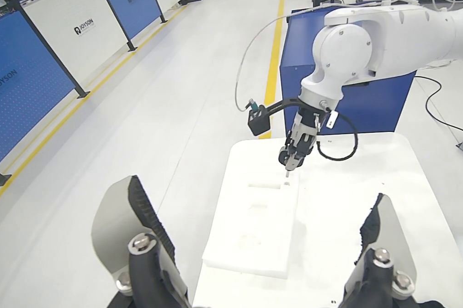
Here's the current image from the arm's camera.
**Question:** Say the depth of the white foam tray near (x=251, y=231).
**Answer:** Approx. 53.8 centimetres

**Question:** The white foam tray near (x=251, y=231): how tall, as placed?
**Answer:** Approx. 4.2 centimetres

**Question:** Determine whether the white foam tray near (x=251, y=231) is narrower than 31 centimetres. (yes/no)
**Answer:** Yes

